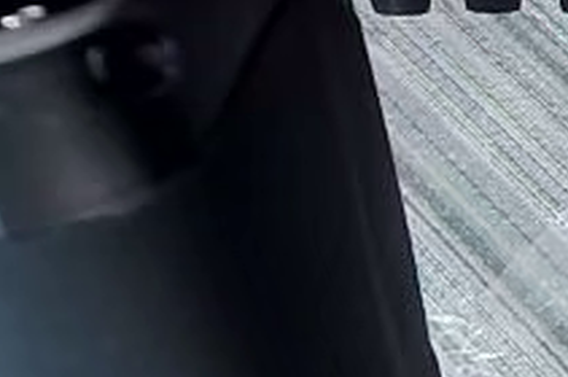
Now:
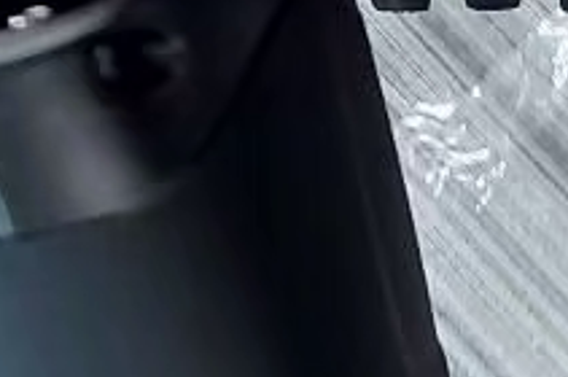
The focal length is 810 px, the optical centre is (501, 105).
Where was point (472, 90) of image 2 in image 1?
[491, 284]
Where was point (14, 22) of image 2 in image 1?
on the gripper
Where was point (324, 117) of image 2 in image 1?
on the gripper
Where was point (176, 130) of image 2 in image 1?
on the gripper
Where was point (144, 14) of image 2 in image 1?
on the gripper
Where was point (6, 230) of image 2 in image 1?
on the gripper
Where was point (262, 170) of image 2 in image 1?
on the gripper
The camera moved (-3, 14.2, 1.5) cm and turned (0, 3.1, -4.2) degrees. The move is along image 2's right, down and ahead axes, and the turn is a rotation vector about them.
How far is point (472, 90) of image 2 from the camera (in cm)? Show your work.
Match in image 1: (491, 284)
Lens distortion: small
With the camera's turn undone = (491, 284) rotated by (0, -3.1, 4.2) degrees = (434, 282)
Shift in y = 282 - 90 = 192 px
Pixels from centre = 282 - 105 = 177 px
Depth = (focal length * move down - pixels from centre * move ahead) / shift = (810 * 14.2 - 177 * 1.5) / 192 = (11502 - 265.5) / 192 = 11236.5 / 192 = 58.5 cm
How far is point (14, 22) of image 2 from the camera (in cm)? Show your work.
Match in image 1: it moves with the camera, so can't triangulate
Depth ~ 4.9 cm
